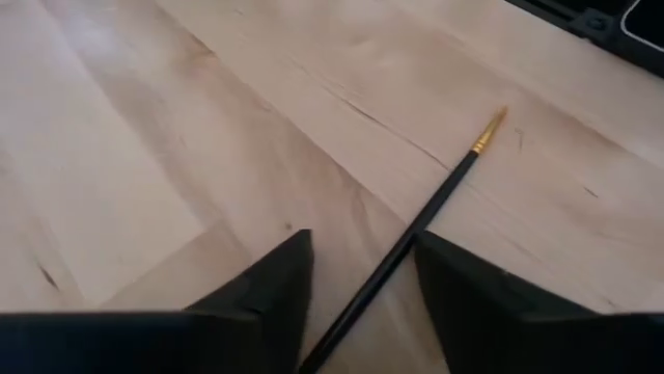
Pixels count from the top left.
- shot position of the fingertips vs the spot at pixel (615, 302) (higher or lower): higher
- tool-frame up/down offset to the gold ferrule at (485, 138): 3.4 cm up
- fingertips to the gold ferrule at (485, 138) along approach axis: 1.1 cm
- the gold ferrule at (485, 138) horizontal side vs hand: right
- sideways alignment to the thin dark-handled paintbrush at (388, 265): 0.4 cm right
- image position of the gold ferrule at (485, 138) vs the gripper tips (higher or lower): higher
